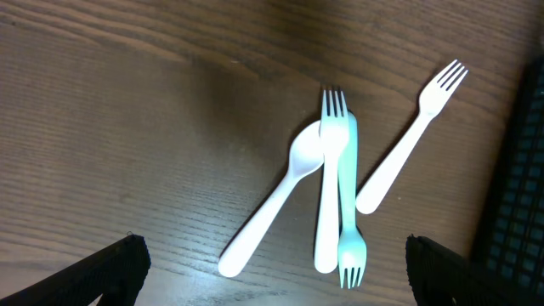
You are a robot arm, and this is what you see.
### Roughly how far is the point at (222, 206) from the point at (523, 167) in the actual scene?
~0.264 m

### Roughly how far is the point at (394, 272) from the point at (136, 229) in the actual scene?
~0.236 m

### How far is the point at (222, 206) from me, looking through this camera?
~0.240 m

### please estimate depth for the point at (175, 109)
~0.234 m

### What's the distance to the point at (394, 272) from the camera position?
~0.258 m

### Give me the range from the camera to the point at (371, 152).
~0.253 m

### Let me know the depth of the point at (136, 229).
~0.233 m

